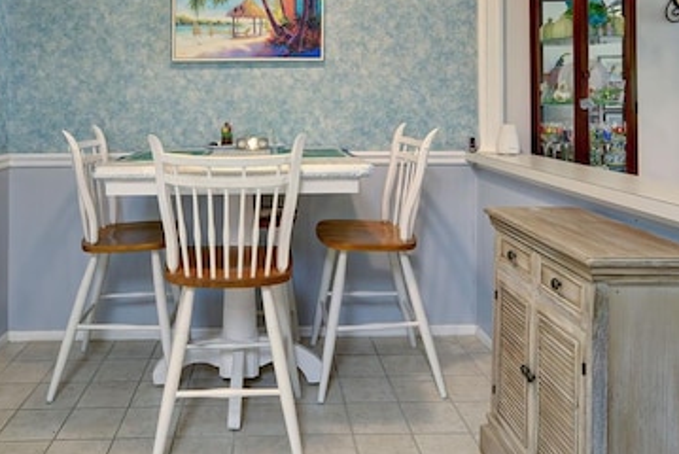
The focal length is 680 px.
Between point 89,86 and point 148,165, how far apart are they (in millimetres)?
1116

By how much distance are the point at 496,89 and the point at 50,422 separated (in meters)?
2.31

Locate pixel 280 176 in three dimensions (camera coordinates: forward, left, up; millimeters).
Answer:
(1965, 167, 147)

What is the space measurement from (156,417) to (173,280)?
2.23ft

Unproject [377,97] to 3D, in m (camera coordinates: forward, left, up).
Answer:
(3.25, -0.18, 0.63)

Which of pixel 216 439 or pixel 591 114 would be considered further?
pixel 591 114

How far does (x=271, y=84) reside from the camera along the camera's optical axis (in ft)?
10.6

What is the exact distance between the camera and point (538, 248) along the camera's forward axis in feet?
5.64

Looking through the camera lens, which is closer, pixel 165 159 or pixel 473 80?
pixel 165 159

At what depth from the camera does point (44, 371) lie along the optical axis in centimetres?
294

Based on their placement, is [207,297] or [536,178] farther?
[207,297]

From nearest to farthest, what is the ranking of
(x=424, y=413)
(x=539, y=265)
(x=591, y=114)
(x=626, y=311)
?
(x=626, y=311) < (x=539, y=265) < (x=424, y=413) < (x=591, y=114)

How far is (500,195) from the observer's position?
2.99 meters

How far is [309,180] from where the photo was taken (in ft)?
7.60

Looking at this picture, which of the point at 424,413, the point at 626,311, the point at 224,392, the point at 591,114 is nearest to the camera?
the point at 626,311

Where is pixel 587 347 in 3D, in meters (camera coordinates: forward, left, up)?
(1.44, -0.52, -0.25)

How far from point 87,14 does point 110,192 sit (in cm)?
132

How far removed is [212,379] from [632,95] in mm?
2186

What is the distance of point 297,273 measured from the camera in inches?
130

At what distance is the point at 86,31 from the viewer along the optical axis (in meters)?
3.17

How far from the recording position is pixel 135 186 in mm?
2248

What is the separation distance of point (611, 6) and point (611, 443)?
2.18 m

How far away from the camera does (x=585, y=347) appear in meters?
1.45
